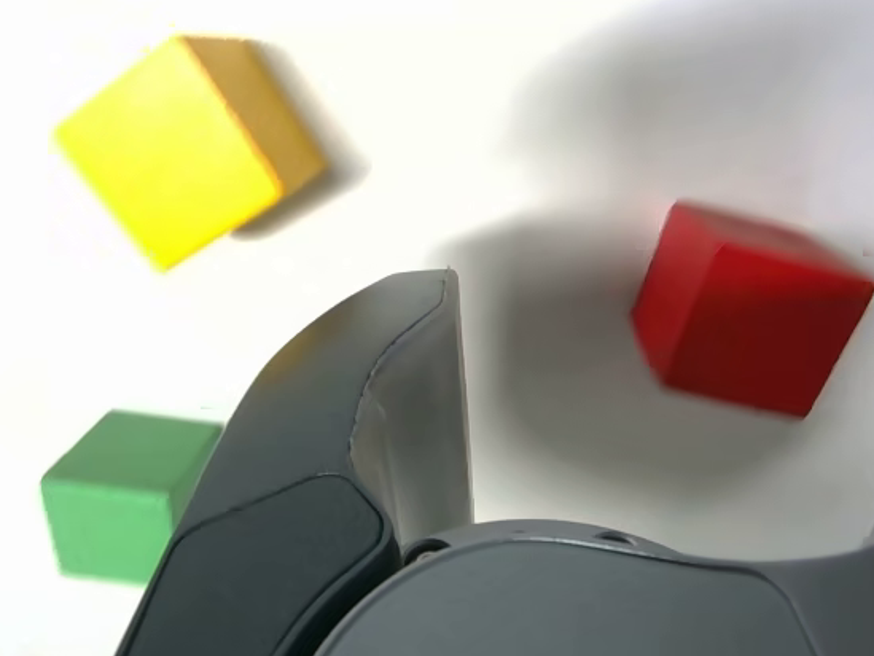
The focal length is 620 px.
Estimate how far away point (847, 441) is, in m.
0.205
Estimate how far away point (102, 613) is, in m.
0.266
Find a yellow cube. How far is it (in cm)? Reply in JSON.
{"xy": [190, 145], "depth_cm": 13.8}
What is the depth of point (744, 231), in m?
0.157
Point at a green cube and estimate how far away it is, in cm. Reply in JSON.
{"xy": [117, 491], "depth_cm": 18.4}
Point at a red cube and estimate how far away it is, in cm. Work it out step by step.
Position in the image: (750, 309)
Edge pixels: (646, 276), (841, 349)
Size in pixels = sqrt((841 - 646)^2 + (349 - 276)^2) = 208 px
True size: about 5.3 cm
Distance = focal length * true size / size in pixels = 620 * 5.3 / 208 = 15.8 cm
